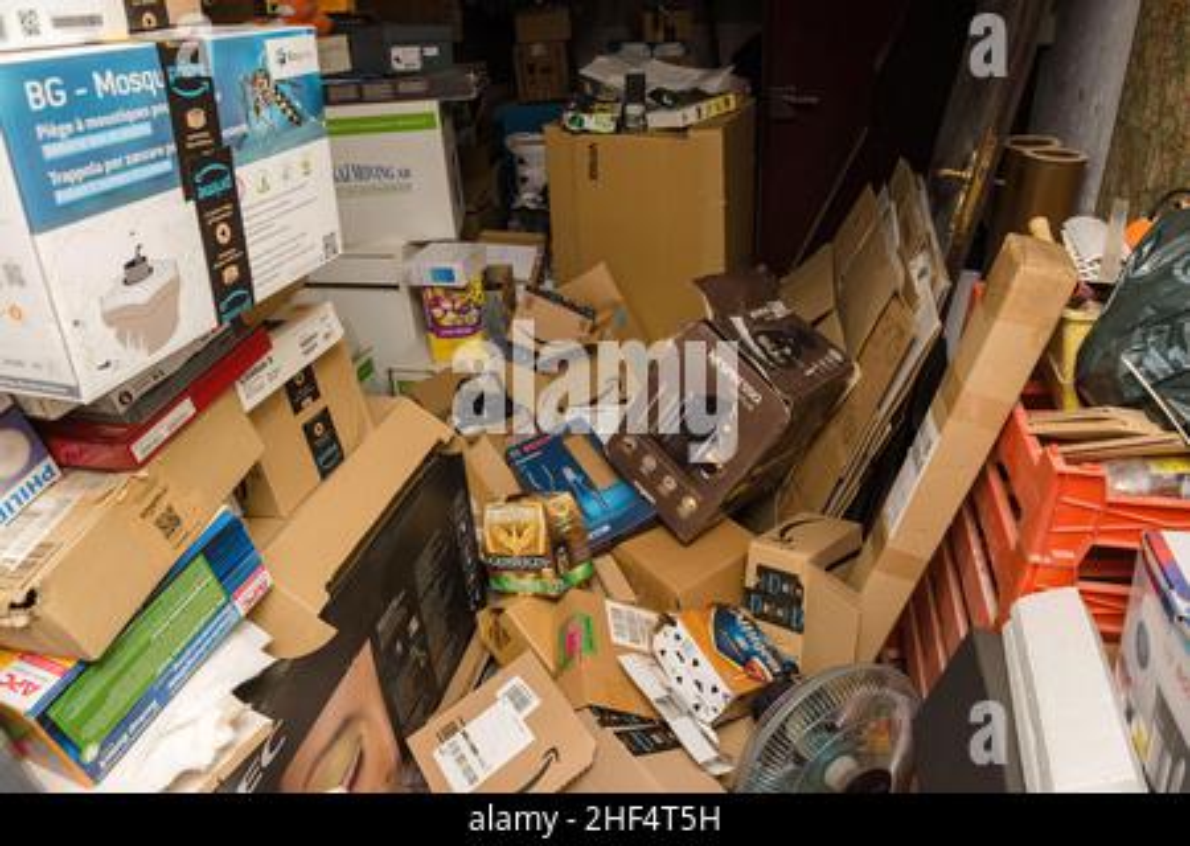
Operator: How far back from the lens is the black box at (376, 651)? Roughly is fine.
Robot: 196 cm from the camera.
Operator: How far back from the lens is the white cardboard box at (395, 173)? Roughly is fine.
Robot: 290 cm from the camera.
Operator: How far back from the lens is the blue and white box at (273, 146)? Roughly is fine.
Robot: 173 cm from the camera.
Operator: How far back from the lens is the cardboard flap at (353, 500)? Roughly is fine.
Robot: 198 cm from the camera.
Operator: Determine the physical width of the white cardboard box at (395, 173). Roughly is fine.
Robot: Best guess: 35 cm.
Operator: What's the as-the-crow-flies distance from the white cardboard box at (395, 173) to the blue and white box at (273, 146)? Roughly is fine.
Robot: Estimated: 119 cm.
